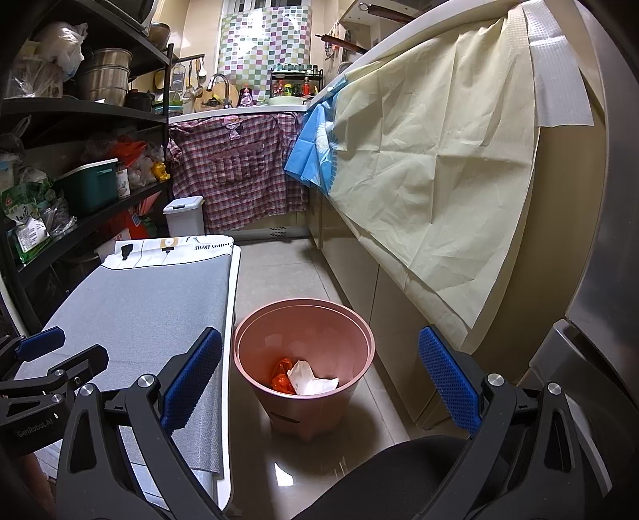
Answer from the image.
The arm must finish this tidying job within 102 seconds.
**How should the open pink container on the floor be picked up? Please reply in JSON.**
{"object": "pink bin", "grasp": "pinch the rim from above", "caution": "keep it upright so the contents stay inside"}

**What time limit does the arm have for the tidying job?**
The arm has 102 seconds.

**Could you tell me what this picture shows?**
A narrow kitchen with a pink bin on the tiled floor, crowded dark shelves on the left, a checked cloth hanging below the counter, and black gripper parts with blue pads in front.

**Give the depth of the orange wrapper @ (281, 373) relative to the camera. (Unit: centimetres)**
52.2

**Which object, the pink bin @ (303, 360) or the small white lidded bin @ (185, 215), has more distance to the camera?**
small white lidded bin

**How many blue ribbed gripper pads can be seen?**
Three blue pads

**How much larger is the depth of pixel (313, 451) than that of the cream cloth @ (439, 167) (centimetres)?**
18.8

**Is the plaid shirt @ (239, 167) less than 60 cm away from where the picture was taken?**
No.

